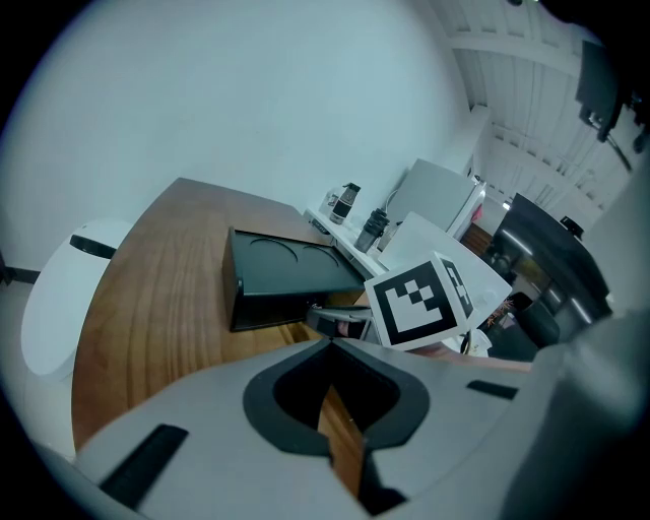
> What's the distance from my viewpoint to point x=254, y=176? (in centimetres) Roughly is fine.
64 cm
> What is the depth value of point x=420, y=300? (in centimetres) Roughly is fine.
10 cm
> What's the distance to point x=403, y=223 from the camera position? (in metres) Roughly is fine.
0.55 m
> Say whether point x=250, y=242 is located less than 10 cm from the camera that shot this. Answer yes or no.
No
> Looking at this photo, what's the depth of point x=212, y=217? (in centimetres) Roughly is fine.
36 cm
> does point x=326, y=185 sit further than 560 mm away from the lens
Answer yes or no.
Yes
